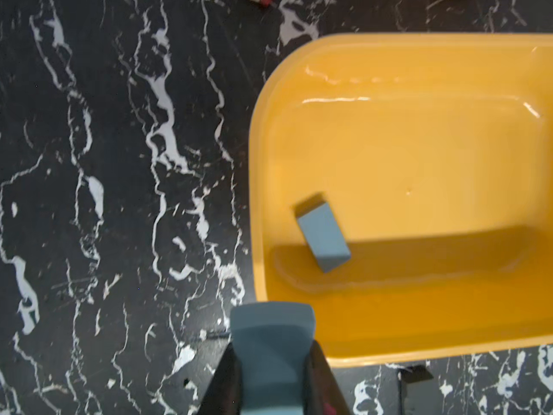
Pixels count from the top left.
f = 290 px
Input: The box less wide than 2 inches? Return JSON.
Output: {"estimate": true}
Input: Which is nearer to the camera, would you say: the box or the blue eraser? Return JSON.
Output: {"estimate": "blue eraser"}
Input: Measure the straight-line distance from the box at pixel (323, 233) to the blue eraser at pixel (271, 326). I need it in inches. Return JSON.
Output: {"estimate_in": 5.0}
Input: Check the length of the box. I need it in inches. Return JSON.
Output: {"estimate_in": 1.7}
